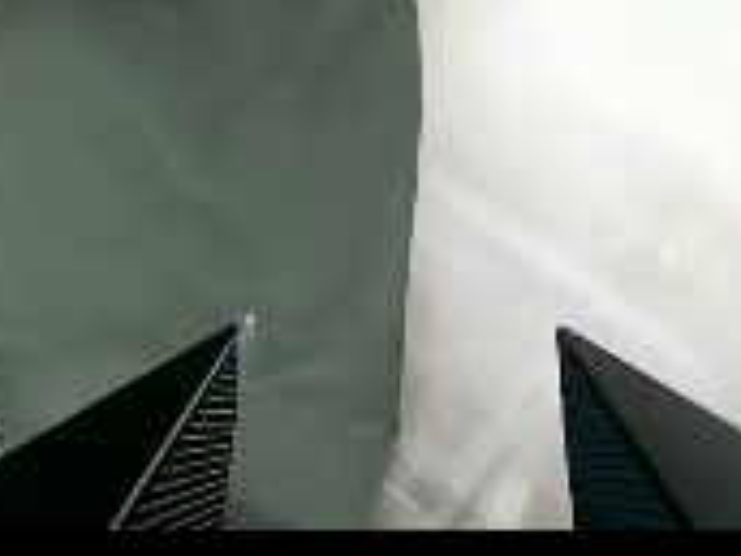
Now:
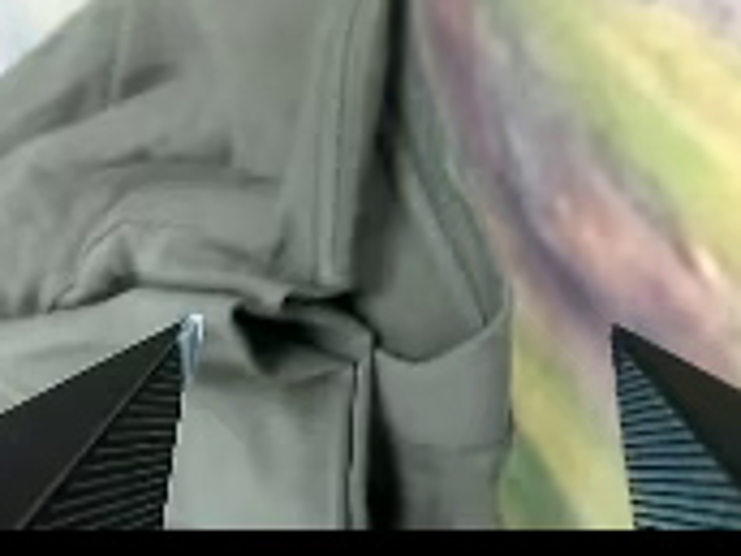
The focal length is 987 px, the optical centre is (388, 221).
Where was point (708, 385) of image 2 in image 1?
on the gripper
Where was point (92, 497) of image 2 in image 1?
on the gripper
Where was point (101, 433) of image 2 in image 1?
on the gripper
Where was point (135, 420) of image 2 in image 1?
on the gripper
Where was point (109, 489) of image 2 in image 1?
on the gripper
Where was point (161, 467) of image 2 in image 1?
on the gripper
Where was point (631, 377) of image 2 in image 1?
on the gripper
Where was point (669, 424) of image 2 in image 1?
on the gripper
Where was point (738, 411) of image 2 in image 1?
on the gripper
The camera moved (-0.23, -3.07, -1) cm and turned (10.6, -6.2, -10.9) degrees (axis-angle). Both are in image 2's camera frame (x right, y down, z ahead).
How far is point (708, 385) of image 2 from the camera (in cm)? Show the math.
In image 1: it moves with the camera, so can't triangulate
Depth ≈ 14.1 cm
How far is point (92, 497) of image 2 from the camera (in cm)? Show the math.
In image 1: it moves with the camera, so can't triangulate
Depth ≈ 12.6 cm
